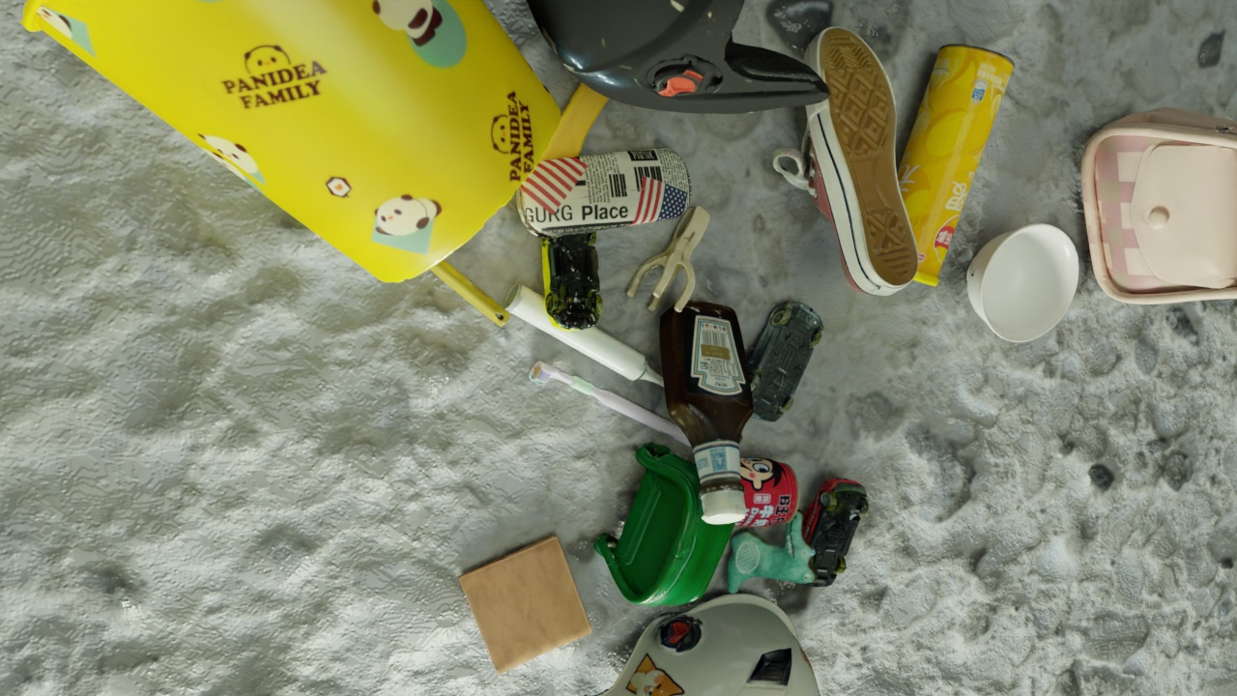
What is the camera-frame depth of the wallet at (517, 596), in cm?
84.4
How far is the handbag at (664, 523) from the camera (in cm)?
81.0
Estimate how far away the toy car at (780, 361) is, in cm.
85.3
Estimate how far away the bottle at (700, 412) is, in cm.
77.3
